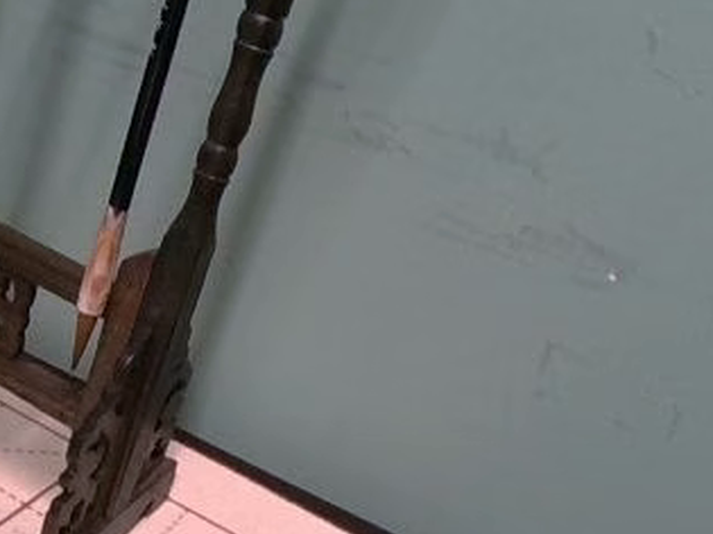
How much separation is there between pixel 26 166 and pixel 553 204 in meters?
0.24

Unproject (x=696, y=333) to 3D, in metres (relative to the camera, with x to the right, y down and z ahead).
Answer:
(0.140, 0.028, 0.373)

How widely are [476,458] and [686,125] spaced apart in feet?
0.55

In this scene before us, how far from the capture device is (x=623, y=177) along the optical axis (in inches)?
14.49

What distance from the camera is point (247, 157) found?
40.1cm

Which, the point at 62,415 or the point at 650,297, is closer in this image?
the point at 62,415

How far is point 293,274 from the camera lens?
40.8 cm

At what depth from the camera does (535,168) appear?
37.6 cm

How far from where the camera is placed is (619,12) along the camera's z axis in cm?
35.6

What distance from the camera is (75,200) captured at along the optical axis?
0.42m

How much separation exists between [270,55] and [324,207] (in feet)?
0.45

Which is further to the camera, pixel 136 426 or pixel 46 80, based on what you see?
pixel 46 80

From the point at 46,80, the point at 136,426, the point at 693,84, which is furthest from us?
the point at 46,80

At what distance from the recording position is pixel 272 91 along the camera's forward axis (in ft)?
1.29

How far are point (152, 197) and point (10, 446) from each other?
0.425 ft

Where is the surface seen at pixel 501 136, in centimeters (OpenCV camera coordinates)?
(5.9, -5.2, 37.6)

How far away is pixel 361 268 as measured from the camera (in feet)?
1.32

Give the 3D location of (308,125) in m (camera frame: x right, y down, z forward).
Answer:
(-0.021, -0.060, 0.393)

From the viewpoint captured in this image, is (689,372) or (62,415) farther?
(689,372)

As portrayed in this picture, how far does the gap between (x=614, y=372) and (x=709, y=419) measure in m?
0.04

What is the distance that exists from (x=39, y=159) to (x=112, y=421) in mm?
182

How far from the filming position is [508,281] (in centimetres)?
38.8

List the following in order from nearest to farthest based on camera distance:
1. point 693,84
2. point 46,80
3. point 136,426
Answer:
point 136,426
point 693,84
point 46,80
